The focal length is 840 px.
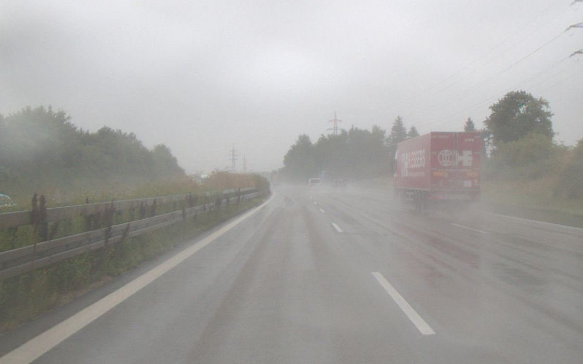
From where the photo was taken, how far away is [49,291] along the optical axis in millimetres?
10125

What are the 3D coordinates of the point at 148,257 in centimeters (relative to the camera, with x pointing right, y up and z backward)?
(-284, -144, -1682)

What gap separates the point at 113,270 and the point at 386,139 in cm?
2938

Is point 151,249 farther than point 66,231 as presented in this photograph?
Yes

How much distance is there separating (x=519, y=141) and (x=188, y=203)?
70.7 ft

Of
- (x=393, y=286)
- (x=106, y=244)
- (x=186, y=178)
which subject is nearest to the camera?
(x=393, y=286)

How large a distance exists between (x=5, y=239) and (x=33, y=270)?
0.51m

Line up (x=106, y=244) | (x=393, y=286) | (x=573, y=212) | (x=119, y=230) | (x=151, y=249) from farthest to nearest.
(x=573, y=212), (x=151, y=249), (x=119, y=230), (x=106, y=244), (x=393, y=286)

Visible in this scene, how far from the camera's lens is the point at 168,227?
21557mm

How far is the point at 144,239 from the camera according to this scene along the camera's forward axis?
1825 cm

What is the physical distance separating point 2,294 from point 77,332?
3.86 feet

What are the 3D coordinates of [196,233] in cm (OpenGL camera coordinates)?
(-275, -143, -2446)

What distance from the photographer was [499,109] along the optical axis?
4187 centimetres

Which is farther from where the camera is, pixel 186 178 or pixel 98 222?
pixel 186 178

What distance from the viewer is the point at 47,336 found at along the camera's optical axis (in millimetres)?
8596

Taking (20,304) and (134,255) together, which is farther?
(134,255)

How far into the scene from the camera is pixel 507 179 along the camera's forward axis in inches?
1660

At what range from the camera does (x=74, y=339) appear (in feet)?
27.5

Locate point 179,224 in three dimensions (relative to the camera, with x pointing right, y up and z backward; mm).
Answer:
(-3133, -1132, -23743)

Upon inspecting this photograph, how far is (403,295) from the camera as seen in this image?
11563mm

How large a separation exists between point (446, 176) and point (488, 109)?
3.82 meters

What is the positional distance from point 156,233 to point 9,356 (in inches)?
420

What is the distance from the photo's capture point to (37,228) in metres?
12.3
